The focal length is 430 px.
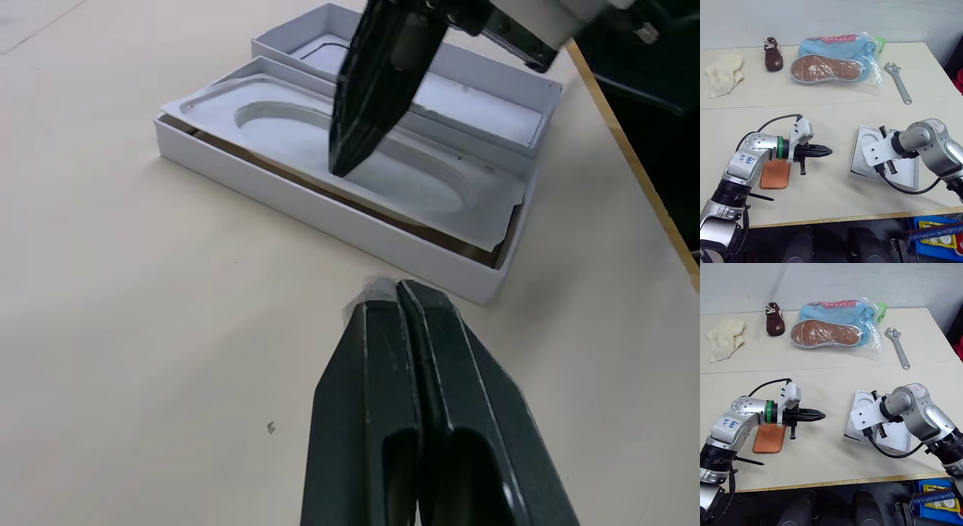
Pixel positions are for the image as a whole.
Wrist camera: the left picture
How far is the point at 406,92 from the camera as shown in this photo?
0.173 metres

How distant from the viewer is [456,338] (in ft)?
0.231

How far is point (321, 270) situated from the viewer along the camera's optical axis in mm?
184

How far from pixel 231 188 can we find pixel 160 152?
1.68 inches

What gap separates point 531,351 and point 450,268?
0.159 feet

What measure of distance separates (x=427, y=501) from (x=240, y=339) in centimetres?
10.9

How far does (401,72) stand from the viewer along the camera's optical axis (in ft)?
0.552

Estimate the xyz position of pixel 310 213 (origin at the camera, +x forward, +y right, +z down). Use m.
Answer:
(0.192, -0.017, -0.023)

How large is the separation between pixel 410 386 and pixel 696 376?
190 mm

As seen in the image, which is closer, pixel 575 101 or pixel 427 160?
pixel 427 160

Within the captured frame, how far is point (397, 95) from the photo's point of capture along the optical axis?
0.173 meters

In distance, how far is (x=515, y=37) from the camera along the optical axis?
16.5cm

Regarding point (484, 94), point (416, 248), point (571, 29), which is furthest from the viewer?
point (484, 94)

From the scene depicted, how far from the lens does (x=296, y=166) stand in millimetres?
197

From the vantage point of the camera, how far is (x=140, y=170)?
203 mm

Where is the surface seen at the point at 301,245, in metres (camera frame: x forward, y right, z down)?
(0.190, -0.021, -0.008)

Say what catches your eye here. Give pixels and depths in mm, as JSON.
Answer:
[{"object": "box", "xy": [329, 202], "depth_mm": 184}, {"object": "thin moulded insert", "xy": [289, 132], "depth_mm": 226}, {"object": "lid", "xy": [497, 104], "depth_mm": 303}]

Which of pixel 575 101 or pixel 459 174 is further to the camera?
pixel 575 101
